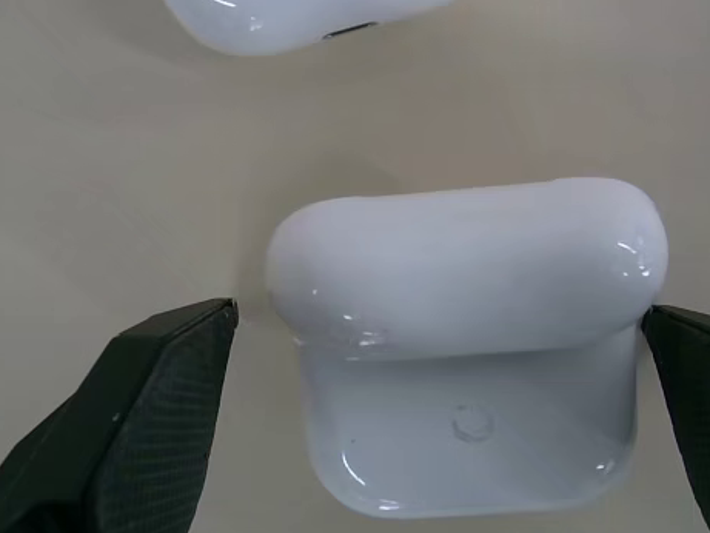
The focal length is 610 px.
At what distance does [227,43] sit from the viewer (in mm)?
101

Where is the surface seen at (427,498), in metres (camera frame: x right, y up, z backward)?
(0.012, -0.039, -0.100)

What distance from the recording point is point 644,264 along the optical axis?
0.077 meters

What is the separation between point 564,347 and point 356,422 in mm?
37

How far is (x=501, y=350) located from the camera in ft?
0.285

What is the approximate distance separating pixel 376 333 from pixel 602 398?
3.8 centimetres

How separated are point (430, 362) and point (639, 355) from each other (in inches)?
1.35

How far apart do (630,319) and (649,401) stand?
0.074 ft

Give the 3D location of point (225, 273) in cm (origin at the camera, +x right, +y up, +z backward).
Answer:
(-2.3, -0.1, -10.9)

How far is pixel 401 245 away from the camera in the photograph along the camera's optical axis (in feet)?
0.268

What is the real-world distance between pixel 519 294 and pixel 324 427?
4.3cm

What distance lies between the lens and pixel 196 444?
3.31 inches

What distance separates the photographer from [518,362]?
0.310 ft

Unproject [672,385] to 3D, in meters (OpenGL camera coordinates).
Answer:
(0.046, -0.017, -0.085)

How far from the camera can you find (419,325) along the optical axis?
83 mm

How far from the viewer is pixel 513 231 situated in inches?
3.14

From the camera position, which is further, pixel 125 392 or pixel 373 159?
pixel 373 159

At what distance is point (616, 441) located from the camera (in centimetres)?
9.3

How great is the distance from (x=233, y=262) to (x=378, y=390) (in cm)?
3.4

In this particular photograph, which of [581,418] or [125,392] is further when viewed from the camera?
[581,418]
